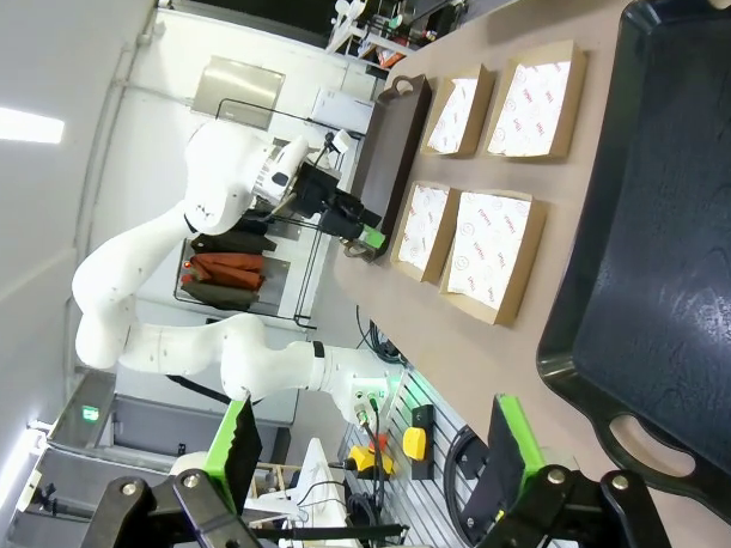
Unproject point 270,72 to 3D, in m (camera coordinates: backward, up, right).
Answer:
(-3.944, 2.012, -0.936)

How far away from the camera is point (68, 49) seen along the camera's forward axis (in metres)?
2.247

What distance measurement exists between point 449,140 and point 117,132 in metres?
4.093

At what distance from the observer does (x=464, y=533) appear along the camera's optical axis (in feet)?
2.018

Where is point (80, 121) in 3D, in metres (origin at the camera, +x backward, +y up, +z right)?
(-2.867, 1.267, -2.324)

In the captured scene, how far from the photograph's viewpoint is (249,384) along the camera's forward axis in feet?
2.881

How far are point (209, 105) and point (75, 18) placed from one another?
69.48 inches

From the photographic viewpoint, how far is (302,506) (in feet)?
3.444

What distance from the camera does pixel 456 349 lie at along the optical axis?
54.9 cm

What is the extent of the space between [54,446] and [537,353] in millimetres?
3964

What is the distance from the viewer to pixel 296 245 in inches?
171.99

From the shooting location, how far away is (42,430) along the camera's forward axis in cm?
291.9

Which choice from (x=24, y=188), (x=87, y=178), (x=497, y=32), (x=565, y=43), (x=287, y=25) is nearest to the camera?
(x=565, y=43)

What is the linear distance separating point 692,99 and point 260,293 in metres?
4.308

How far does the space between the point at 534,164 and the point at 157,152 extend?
13.498ft

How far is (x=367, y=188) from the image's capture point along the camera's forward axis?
1001mm

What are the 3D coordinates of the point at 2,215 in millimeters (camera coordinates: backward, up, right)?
(-2043, 388, -2291)

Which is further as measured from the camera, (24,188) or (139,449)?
(139,449)

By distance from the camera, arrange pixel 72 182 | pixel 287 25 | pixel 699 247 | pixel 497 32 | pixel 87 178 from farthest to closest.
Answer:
pixel 287 25 → pixel 87 178 → pixel 72 182 → pixel 497 32 → pixel 699 247

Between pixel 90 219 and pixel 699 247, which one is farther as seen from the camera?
pixel 90 219

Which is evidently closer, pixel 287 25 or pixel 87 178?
pixel 87 178

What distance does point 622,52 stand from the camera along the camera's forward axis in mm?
324

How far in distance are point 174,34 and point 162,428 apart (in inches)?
163.79
